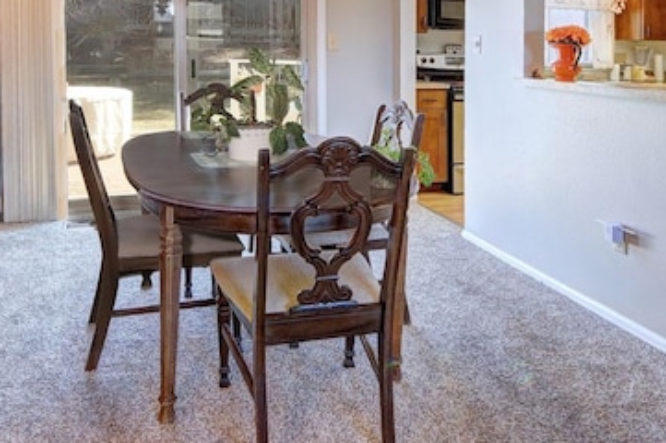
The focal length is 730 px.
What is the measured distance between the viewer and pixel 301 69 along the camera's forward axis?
18.2 feet

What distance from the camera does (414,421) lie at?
2.33 m

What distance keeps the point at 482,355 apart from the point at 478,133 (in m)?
1.93

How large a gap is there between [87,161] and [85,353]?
0.80m

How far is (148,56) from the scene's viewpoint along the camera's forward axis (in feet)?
16.8

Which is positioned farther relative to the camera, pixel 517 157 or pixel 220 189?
pixel 517 157

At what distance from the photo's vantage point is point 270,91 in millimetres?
2663

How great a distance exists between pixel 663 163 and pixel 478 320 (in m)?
0.99

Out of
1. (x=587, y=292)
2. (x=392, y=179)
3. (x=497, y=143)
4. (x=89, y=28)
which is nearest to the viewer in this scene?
(x=392, y=179)

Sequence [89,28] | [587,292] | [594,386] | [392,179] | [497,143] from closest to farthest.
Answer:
[392,179], [594,386], [587,292], [497,143], [89,28]

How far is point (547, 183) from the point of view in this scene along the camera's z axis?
3.74 meters

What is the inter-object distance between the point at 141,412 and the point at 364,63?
3.84 metres

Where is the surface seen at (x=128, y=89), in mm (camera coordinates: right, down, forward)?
(-1461, -943, 5151)

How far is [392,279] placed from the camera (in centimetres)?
206

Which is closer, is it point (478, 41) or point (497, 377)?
point (497, 377)

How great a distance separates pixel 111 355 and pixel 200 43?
3044mm

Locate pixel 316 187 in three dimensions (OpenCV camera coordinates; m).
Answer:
(-0.05, -0.11, 2.24)

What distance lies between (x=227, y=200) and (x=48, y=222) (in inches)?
129

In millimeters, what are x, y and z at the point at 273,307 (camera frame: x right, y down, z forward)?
(-163, 235, 2044)

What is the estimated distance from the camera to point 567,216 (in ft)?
11.7

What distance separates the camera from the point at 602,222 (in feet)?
10.8

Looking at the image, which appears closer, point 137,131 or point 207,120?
point 207,120

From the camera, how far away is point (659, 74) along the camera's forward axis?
719 cm
